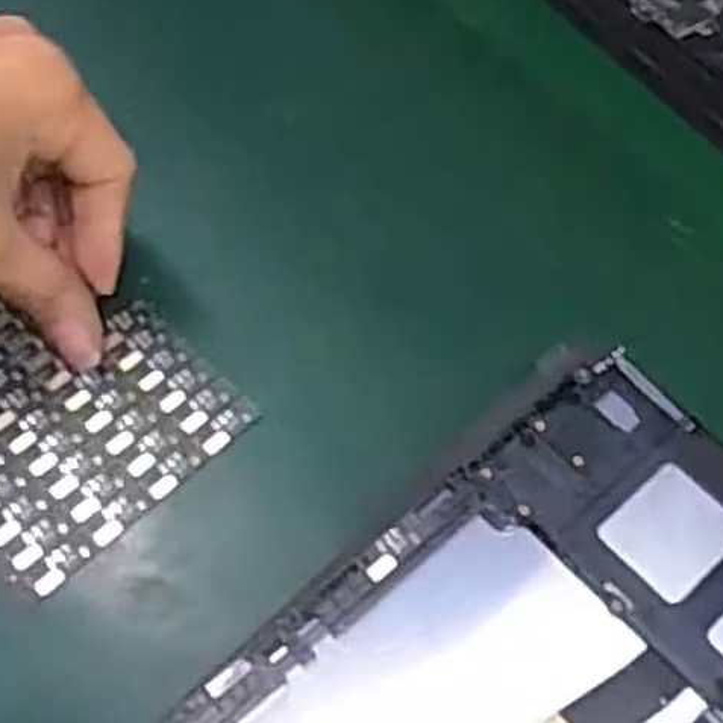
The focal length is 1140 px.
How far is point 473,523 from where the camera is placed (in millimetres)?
308

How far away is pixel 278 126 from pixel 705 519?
0.670ft

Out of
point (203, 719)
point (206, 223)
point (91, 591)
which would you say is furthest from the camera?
point (206, 223)

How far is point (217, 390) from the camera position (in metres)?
0.354

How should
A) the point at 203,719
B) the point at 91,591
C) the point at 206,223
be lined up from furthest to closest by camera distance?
the point at 206,223 > the point at 91,591 > the point at 203,719

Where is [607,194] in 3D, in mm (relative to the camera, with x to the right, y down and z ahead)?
(87, -59, 399)

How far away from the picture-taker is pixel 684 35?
0.404 metres

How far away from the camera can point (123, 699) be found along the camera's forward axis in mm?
315

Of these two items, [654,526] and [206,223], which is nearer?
[654,526]

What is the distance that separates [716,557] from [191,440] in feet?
0.505

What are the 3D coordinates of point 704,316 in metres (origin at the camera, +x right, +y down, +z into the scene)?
(0.110, -0.015, 0.361)

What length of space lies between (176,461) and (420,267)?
0.109m

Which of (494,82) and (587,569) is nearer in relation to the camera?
(587,569)

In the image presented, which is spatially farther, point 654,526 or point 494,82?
point 494,82

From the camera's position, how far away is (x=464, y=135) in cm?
41.6

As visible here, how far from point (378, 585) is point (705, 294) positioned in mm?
149

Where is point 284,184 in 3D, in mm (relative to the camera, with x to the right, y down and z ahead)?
(-27, -63, 400)

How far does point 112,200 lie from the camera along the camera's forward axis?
0.336m

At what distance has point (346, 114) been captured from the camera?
1.358 feet

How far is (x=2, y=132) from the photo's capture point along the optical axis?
309 millimetres

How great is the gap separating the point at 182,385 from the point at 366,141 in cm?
11.7

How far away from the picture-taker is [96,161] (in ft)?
1.071

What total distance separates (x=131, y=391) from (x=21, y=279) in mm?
48
